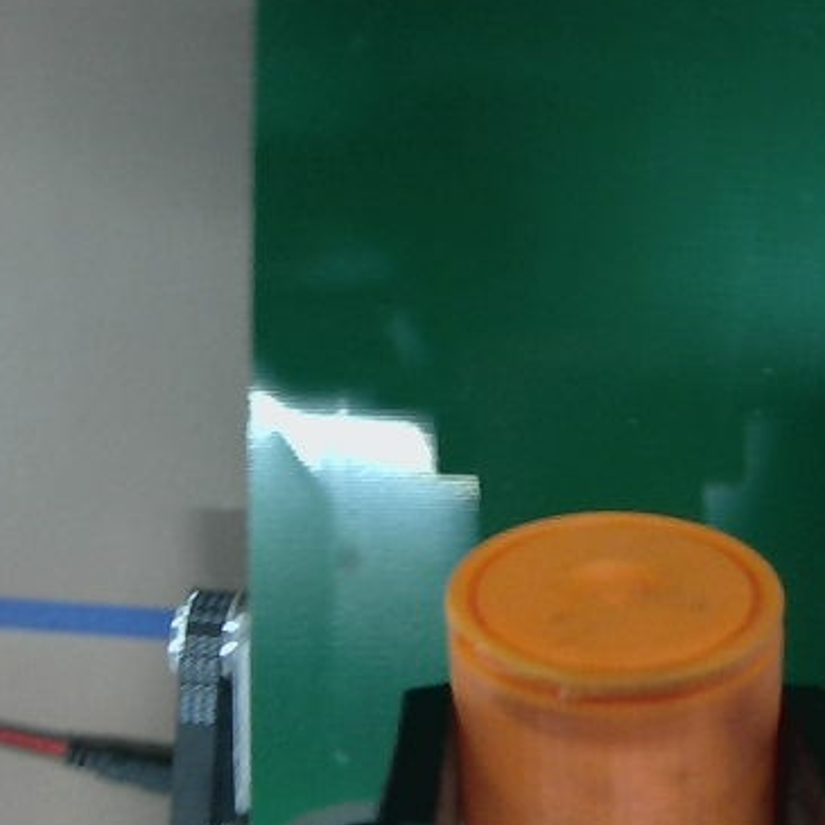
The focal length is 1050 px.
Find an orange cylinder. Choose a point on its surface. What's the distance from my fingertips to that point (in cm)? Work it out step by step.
Where the fingertips would meet: at (611, 748), depth ~ 16.0 cm
Orange cylinder: at (611, 634), depth ~ 13.4 cm
Ahead = object depth - fingertip depth = 13.4 - 16.0 = -2.6 cm
Right of the fingertips ~ -0.2 cm
Down from the fingertips ~ -2.4 cm
Distance = sqrt(ahead**2 + right**2 + down**2) = sqrt((-2.6)**2 + (-0.2)**2 + (-2.4)**2) = 3.5 cm
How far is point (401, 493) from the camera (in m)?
0.212
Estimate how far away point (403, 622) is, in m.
0.219
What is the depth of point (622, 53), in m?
0.189
